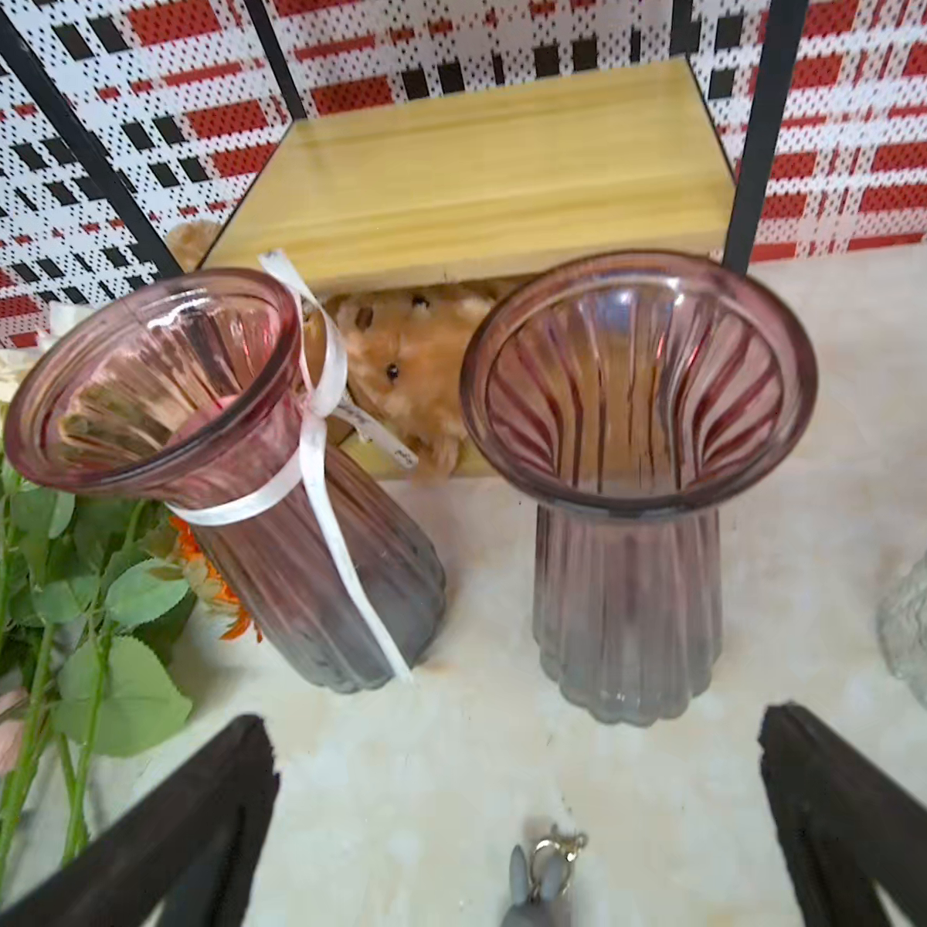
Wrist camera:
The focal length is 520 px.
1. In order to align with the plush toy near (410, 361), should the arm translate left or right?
I'd say left.
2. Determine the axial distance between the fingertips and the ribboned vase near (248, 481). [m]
About 0.099 meters, forward only.
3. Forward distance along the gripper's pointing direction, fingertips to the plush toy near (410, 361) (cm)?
Approximately 26.2 centimeters.
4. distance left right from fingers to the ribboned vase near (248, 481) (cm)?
9.7 centimeters left to line up with the ribboned vase near (248, 481).
